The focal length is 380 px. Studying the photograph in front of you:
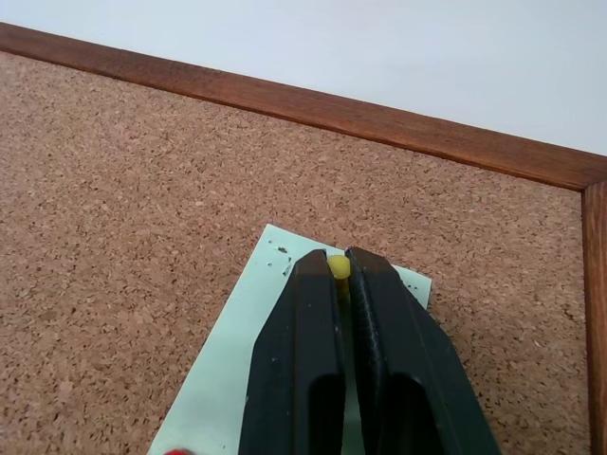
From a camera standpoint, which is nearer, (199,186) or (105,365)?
(105,365)

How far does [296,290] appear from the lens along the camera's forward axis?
7.9 cm

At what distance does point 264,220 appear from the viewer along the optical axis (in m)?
0.113

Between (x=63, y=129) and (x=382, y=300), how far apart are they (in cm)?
13.4

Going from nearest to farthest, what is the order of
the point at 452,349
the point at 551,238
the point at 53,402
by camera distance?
the point at 452,349 → the point at 53,402 → the point at 551,238

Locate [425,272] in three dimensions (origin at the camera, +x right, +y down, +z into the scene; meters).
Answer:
(0.035, 0.012, 0.102)

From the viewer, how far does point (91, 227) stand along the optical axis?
113 millimetres

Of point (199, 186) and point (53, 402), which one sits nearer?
point (53, 402)

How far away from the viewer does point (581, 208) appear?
114mm

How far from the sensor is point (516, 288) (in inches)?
3.91

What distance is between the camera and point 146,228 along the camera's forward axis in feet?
0.368

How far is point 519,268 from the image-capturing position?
0.336ft

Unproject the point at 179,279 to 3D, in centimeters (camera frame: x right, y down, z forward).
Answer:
(-3.3, 1.4, 10.3)

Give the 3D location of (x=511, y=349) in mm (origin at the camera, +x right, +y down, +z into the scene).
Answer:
(52, 29, 90)

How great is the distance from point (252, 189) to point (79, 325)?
62mm

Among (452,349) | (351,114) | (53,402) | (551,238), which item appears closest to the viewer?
(452,349)

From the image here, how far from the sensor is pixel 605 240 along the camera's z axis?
105 millimetres

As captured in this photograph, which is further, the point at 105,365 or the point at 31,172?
the point at 31,172

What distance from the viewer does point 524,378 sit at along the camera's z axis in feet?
0.284

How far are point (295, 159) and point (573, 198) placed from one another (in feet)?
0.292

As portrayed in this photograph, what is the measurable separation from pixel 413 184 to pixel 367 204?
0.057 ft

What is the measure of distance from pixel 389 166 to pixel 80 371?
106mm

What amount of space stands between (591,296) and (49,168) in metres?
0.169
